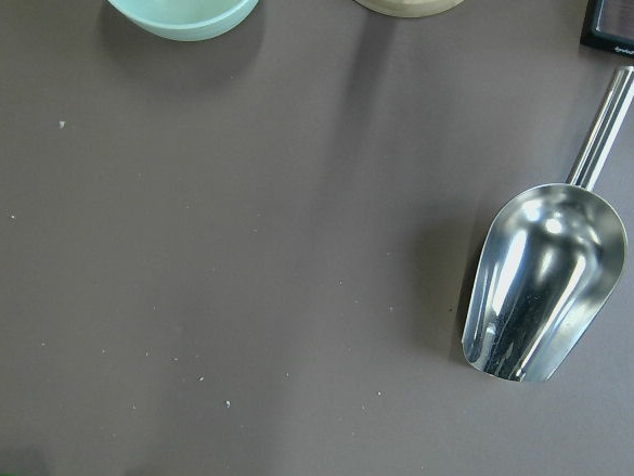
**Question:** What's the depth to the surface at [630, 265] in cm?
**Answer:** The camera is 38.9 cm from the surface at [630, 265].

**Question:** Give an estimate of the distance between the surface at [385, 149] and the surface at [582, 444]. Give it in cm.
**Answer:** About 26.8 cm apart.

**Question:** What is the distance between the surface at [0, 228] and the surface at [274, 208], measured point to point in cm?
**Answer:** Best guess: 21.3 cm.

